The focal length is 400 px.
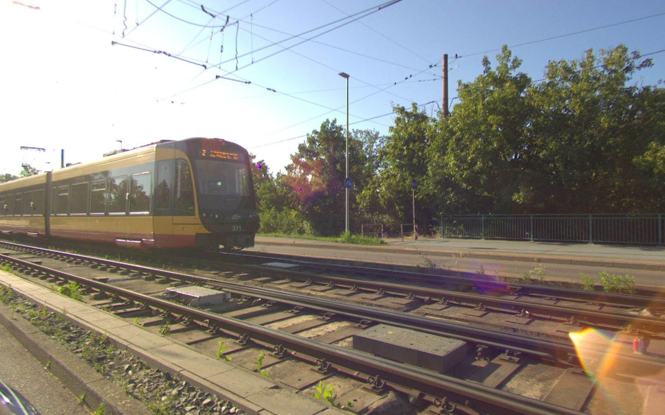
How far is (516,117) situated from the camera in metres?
20.7

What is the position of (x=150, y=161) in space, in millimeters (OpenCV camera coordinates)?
(-5404, -1320, 12116)

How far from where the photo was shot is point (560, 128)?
20941mm

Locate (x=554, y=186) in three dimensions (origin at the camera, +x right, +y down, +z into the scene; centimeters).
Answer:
(1109, -101, 1992)

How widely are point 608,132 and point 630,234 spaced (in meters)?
5.77

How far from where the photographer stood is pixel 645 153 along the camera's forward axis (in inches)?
603

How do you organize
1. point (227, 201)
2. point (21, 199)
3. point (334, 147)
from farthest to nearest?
point (334, 147) > point (21, 199) > point (227, 201)

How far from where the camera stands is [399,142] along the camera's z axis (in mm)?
25636

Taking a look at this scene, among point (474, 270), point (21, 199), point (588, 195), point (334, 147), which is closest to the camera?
point (474, 270)

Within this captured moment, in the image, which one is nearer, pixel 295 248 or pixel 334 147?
pixel 295 248

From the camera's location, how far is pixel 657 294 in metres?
6.29

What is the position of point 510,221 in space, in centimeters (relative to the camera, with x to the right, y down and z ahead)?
(974, 75, 2180)

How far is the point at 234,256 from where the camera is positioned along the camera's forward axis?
38.5ft

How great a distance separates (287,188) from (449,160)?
14503 millimetres

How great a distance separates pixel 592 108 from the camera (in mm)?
17199

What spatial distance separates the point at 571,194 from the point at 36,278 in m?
20.0

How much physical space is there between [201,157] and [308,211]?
22.2 meters

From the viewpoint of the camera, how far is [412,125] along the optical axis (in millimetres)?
26455

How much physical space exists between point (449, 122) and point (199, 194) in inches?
527

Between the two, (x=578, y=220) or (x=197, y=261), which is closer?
(x=197, y=261)

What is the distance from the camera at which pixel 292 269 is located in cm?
980

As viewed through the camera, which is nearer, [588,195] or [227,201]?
[227,201]

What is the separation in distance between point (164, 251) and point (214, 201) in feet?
10.2
